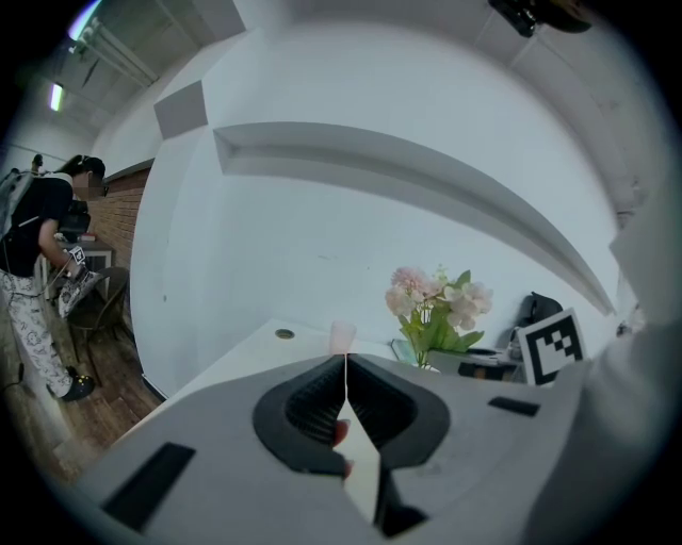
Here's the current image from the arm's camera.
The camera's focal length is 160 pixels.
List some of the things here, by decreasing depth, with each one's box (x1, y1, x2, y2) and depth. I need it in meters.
- pink cup: [329, 320, 356, 354], 0.449 m
- pink flower bouquet: [386, 267, 492, 367], 0.197 m

